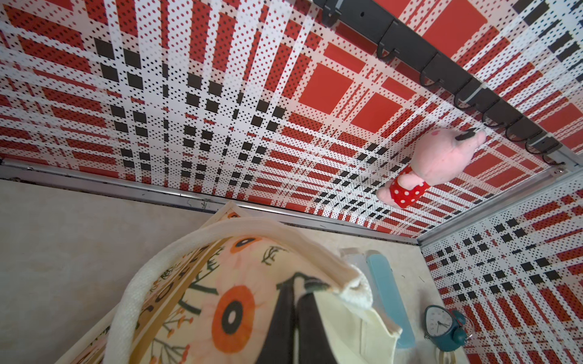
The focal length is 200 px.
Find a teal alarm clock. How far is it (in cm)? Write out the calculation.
Position in the image: (446, 326)
Edges: (433, 342), (457, 310)
Size in the image = √((457 - 433)² + (342 - 310)²) = 40 px
True size ≈ 10.2 cm
Depth = focal length × true size / size in the image = 200 × 10.2 / 40 = 51.0 cm
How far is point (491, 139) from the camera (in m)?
0.460
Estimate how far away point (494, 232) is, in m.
0.649
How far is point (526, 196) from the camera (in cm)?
59.3
